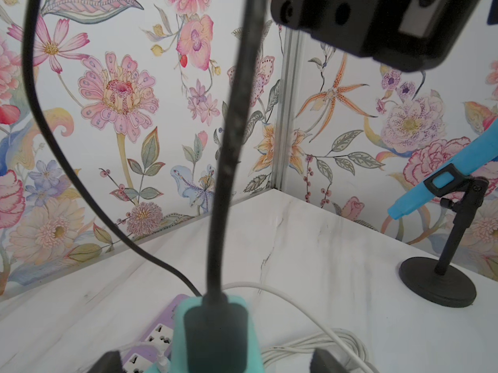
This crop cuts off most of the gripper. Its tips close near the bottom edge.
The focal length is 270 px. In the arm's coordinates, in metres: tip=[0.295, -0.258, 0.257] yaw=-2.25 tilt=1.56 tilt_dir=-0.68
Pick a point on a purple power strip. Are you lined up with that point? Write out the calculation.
Purple power strip: at (164, 318)
Going straight down, the gripper lands at: (218, 366)
Offset right in the picture ~ -0.083 m
Offset up in the picture ~ 0.236 m
Picture right, in the arm's axes = (cos(yaw), sin(yaw)) = (cos(-2.25), sin(-2.25)) = (-0.628, -0.778)
Picture up, in the arm's axes = (-sin(yaw), cos(yaw)) = (0.778, -0.628)
Move = offset right * picture right + offset up * picture up = -0.083 * (-0.628, -0.778) + 0.236 * (0.778, -0.628) = (0.236, -0.084) m
Goal = tip + move = (0.295, -0.258) + (0.236, -0.084) = (0.531, -0.342) m
Distance to move = sqrt(0.236**2 + (-0.084)**2) = 0.251 m
Lined up (within 0.02 m)? 0.251 >= 0.02, so no
